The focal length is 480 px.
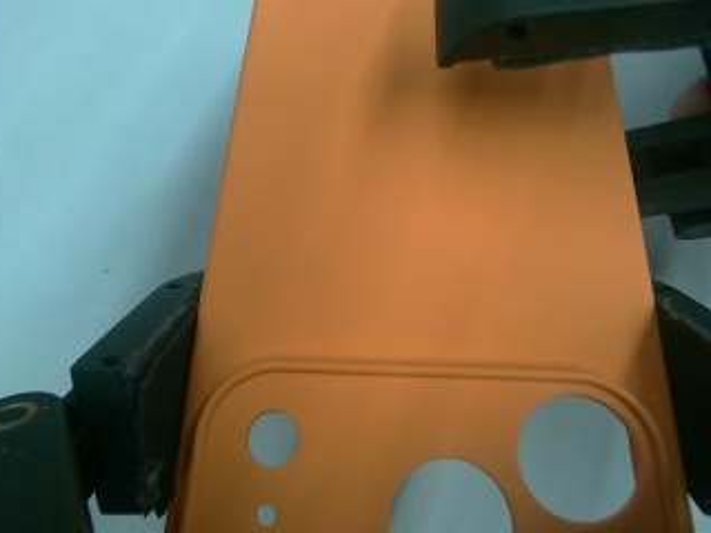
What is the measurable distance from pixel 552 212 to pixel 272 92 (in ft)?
0.17

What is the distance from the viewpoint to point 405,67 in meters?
0.09

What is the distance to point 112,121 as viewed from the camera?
18.1 centimetres

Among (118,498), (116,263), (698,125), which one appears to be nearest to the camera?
(118,498)

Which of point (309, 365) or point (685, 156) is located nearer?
point (309, 365)

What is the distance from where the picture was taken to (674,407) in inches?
2.64

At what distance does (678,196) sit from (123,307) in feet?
0.53

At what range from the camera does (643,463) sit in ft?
0.21

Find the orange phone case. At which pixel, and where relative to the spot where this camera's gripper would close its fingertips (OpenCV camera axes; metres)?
(418, 223), offset (-0.002, -0.014, -0.037)

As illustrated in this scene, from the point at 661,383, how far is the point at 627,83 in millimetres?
181

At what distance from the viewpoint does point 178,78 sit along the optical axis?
7.41 inches

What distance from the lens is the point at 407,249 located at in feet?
0.24

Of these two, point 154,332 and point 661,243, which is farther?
point 661,243

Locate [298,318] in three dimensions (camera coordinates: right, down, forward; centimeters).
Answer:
(-0.8, 0.8, 7.2)

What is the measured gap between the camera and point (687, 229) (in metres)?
0.12

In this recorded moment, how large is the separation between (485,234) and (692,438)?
0.04m

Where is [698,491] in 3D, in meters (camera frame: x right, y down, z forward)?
(0.046, 0.030, 0.063)

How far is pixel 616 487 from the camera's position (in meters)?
0.15
